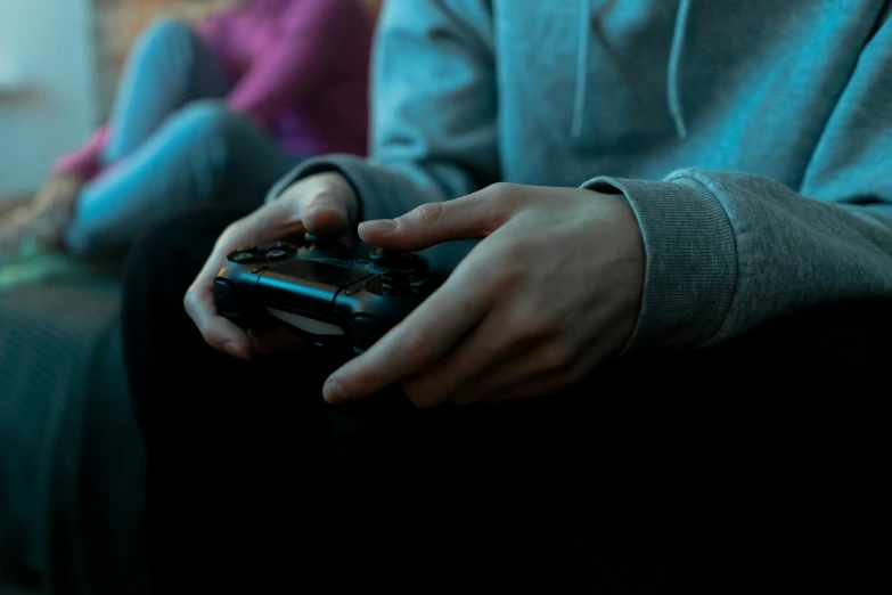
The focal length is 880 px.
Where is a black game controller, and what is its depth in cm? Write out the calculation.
Position in the image: (324, 290)
Endpoints: (214, 287), (433, 290)
Size in pixels = √((433 − 214)² + (290 − 287)²) = 219 px
True size ≈ 11.5 cm
Distance from the camera = focal length × true size ÷ size in pixels = 880 × 11.5 ÷ 219 = 46.2 cm
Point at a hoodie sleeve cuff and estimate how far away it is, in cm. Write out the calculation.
Position in the image: (680, 259)
Endpoints: (667, 181), (694, 345)
Size in pixels = √((694 − 667)² + (345 − 181)²) = 166 px
True size ≈ 8.5 cm
Distance from the camera = focal length × true size ÷ size in pixels = 880 × 8.5 ÷ 166 = 45.1 cm
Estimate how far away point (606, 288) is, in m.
0.44
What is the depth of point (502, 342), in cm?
43.1
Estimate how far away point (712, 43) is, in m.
0.64
